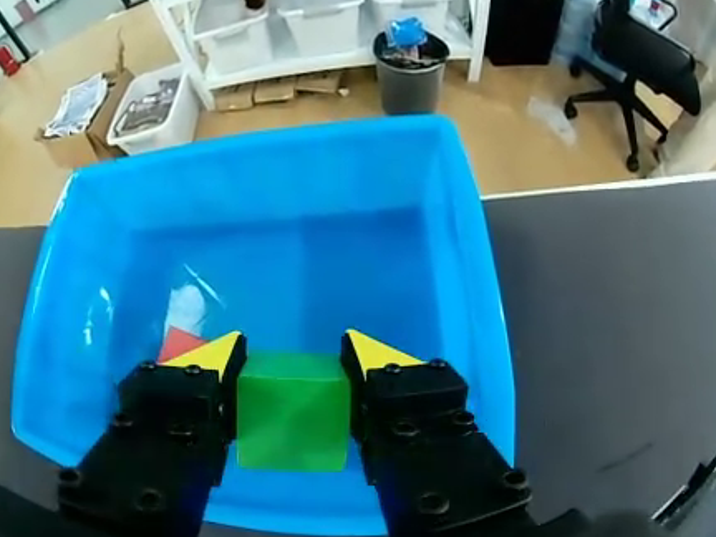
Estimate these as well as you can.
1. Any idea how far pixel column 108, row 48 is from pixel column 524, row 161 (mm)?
2550 mm
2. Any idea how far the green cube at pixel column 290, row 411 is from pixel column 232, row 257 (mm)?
134 mm
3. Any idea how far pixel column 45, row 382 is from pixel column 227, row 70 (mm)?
1341 mm
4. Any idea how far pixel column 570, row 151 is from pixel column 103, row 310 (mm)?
1394 mm
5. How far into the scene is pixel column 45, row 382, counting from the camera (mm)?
130 mm
